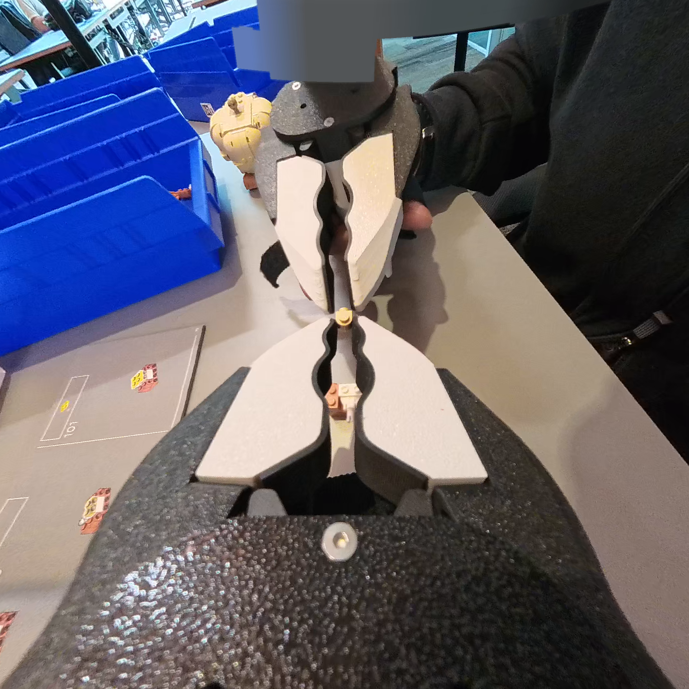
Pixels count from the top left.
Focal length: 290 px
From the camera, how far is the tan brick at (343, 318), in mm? roughly 130 millimetres
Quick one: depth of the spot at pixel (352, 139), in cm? roughly 16.0 centimetres
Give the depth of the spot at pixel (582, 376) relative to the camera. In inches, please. roughly 6.9 inches
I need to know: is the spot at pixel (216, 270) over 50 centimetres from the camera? no
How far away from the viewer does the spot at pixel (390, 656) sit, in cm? roughly 3.8 centimetres
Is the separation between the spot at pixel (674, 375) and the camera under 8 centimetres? no
